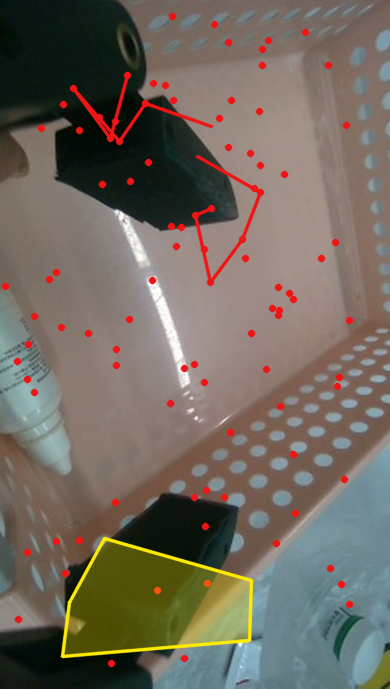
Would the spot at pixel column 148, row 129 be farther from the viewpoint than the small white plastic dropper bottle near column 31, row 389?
nope
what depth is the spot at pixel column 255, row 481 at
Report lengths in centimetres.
17.4 centimeters
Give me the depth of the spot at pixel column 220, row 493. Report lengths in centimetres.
17.4 centimeters
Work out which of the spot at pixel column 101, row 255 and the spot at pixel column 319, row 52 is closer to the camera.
the spot at pixel column 101, row 255
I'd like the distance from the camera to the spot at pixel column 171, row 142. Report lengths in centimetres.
6.8 centimeters
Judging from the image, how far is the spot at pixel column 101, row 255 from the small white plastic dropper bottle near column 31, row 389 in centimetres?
7.2 centimeters
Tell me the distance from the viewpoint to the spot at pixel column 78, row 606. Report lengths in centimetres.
7.1 centimeters
